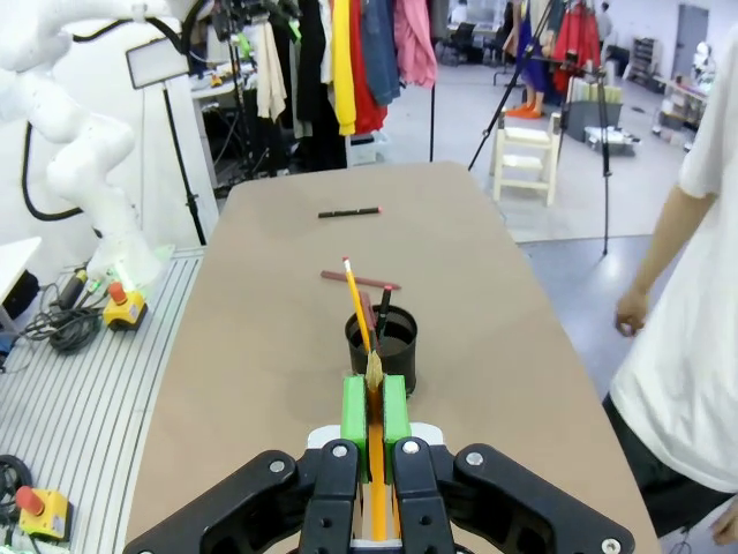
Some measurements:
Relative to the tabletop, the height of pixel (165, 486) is 0 cm.
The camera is 44 cm above the tabletop.
